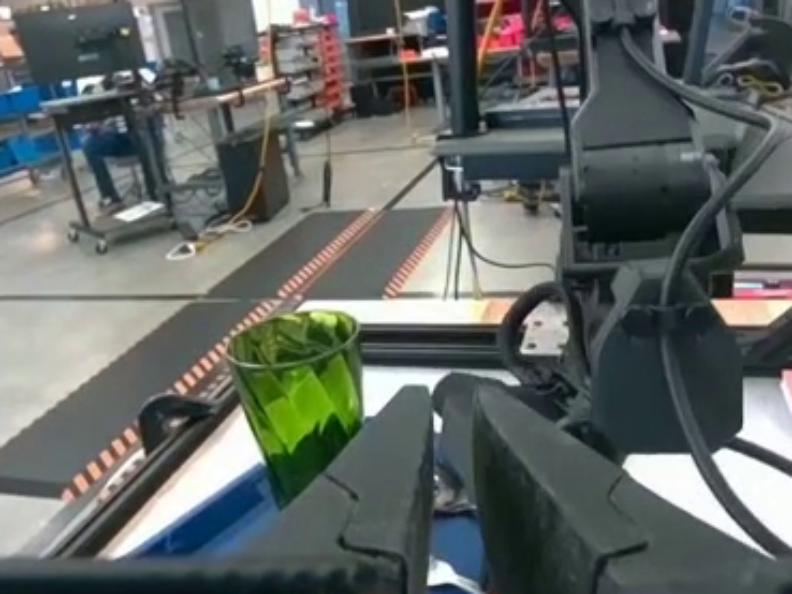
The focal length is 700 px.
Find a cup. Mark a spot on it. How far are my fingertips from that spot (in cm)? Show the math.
Where the fingertips would meet: at (452, 415), depth ≈ 11.0 cm
Cup: at (318, 359), depth ≈ 46.5 cm
Ahead = object depth - fingertip depth = 46.5 - 11.0 = 35.5 cm
Right of the fingertips ≈ -5.6 cm
Down from the fingertips ≈ 2.5 cm
Straight-line distance = √(ahead² + right² + down²) = √(35.5² + (-5.6)² + 2.5²) = 36.0 cm
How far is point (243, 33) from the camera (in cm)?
544.4
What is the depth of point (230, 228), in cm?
467.0
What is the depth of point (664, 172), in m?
0.335
